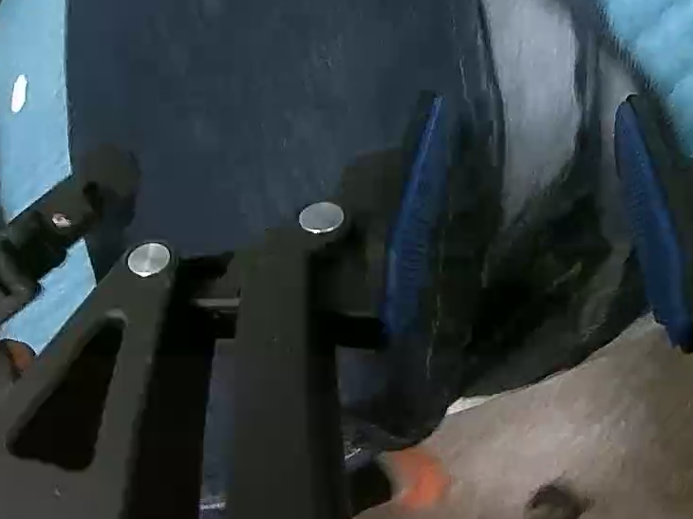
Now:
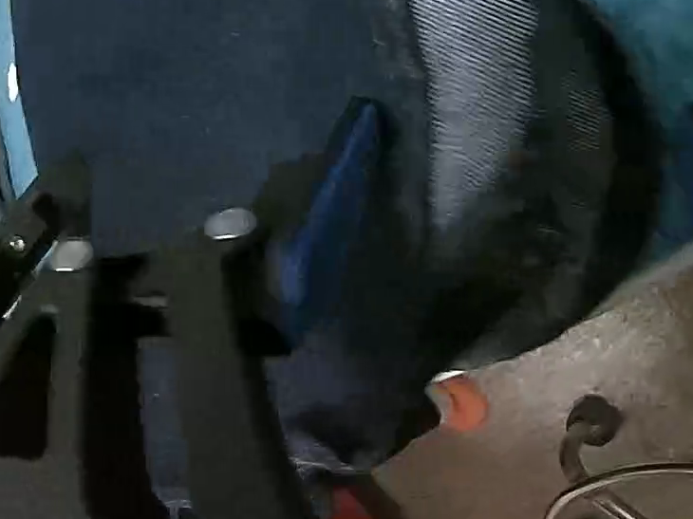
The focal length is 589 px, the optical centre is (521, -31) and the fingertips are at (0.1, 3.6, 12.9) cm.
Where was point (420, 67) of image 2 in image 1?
[497, 91]
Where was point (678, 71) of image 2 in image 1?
out of view
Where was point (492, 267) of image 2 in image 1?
[542, 272]
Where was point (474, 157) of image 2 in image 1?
[535, 171]
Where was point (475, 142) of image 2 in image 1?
[537, 158]
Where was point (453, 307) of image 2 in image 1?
[499, 316]
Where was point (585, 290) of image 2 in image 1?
[611, 314]
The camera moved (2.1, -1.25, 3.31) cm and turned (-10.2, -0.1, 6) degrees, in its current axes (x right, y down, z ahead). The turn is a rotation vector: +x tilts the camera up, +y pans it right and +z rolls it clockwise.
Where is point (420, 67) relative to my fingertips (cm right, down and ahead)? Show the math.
Match in image 1: (497, 91)
Lens distortion: small
Without the rotation = (497, 91) rotated by (10.2, 0.1, -6) degrees = (506, -14)
Shift in x = 506 - 420 = 86 px
Pixels from centre = 506 - 521 = -15 px
Depth = (focal length × move right - pixels from centre × move ahead) / shift = (589 × 2.1 - (-15) × 3.31) / 86 = (1236.9 - (-49.65)) / 86 = 1286.55 / 86 = 15.0 cm
Right of the camera = (x - centre x) × depth / focal length = (420 - 521) × 15.0 / 589 = -2.6 cm
Down from the camera = (y - centre y) × depth / focal length = (67 - (-31)) × 15.0 / 589 = 2.5 cm
From the fingertips = (right, down, depth) - fingertips = (-2.6, 2.5, 15.0) - (0.1, 3.6, 12.9) = (-2.7, -1.1, 2.1) cm
Would the fingertips close on that exact spot? no
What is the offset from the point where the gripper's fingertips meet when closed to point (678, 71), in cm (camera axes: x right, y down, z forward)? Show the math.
Match in image 1: out of view, so can't triangulate
Depth ≈ 13.3 cm
Right of the camera ≈ 3.7 cm
Down from the camera ≈ 2.4 cm
From the fingertips = (right, down, depth) - fingertips = (3.7, 2.4, 13.3) - (0.1, 3.6, 12.9) = (3.6, -1.2, 0.4) cm
Would the fingertips close on that exact spot? maybe
